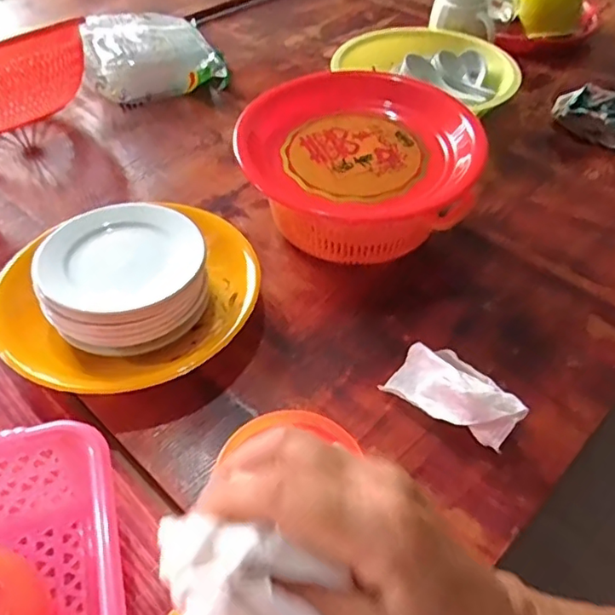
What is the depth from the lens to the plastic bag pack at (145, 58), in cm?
88.2
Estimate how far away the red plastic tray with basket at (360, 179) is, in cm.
64.8
